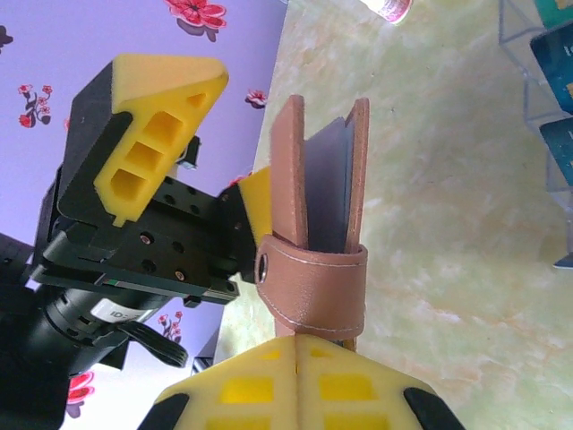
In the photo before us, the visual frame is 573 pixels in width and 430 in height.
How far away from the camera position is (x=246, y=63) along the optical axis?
672 mm

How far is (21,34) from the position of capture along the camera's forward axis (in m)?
0.499

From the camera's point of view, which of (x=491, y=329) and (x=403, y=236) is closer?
(x=491, y=329)

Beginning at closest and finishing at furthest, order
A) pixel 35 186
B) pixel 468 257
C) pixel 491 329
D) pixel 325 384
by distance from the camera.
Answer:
pixel 325 384 < pixel 491 329 < pixel 468 257 < pixel 35 186

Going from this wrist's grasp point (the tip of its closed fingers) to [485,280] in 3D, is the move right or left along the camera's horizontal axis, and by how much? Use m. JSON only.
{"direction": "right", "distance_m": 0.122}

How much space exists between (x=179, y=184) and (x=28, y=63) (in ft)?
1.603

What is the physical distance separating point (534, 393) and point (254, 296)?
35.1 cm

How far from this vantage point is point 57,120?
1.714 feet

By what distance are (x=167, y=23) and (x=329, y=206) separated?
2.093 ft

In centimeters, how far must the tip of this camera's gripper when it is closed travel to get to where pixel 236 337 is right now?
44.7

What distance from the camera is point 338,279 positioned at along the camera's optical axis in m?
0.087

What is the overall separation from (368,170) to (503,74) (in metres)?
0.133

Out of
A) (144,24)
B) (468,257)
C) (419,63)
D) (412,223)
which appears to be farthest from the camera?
(144,24)

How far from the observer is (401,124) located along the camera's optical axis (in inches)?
12.27

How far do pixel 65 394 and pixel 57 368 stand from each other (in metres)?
0.017

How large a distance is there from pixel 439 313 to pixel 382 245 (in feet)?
0.250

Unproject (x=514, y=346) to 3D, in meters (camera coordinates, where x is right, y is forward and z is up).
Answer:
(0.129, 0.197, -0.075)

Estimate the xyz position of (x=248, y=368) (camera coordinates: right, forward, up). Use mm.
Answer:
(-9, 73, -32)

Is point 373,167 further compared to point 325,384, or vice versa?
point 373,167

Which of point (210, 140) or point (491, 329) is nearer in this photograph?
point (491, 329)

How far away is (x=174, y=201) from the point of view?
0.184 m

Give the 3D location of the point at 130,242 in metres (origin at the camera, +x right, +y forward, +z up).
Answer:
(-0.068, 0.148, -0.011)

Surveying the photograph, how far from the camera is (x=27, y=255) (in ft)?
0.614

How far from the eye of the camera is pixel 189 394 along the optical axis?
6.4 centimetres

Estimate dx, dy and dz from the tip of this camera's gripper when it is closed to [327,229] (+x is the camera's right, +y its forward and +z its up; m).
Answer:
(0.009, 0.006, 0.032)

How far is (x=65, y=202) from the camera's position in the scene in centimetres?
11.0

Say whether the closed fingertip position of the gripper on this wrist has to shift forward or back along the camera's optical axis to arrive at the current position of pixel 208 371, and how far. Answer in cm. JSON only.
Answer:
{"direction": "back", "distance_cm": 2.1}
